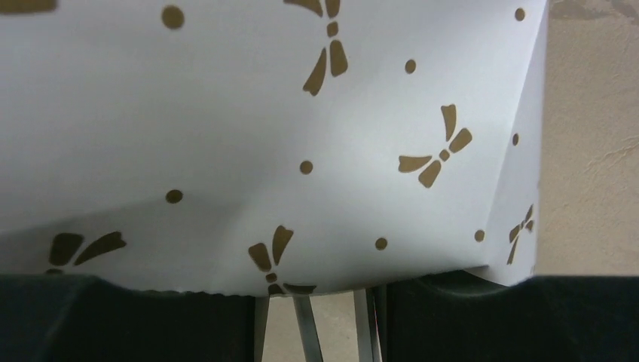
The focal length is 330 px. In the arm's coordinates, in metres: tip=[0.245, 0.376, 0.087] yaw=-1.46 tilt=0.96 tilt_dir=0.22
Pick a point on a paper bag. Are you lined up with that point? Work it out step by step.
Paper bag: pixel (262, 147)
Going straight down, the gripper lands at: (340, 214)
Gap right in the image ≈ 0.004 m
Gap up in the image ≈ 0.018 m
Image right, in the arm's axes = (cos(yaw), sin(yaw)) = (cos(-1.46), sin(-1.46)) = (0.111, -0.994)
Image up, in the arm's axes = (-sin(yaw), cos(yaw)) = (0.994, 0.111)
Move = gap right × image right + gap up × image up = 0.004 × (0.111, -0.994) + 0.018 × (0.994, 0.111) = (0.018, -0.002) m
Goal = tip + move = (0.245, 0.376) + (0.018, -0.002) = (0.263, 0.374) m
Length of the move = √(0.018² + (-0.002)²) = 0.018 m
Lined up (within 0.02 m)? 0.018 < 0.02, so yes
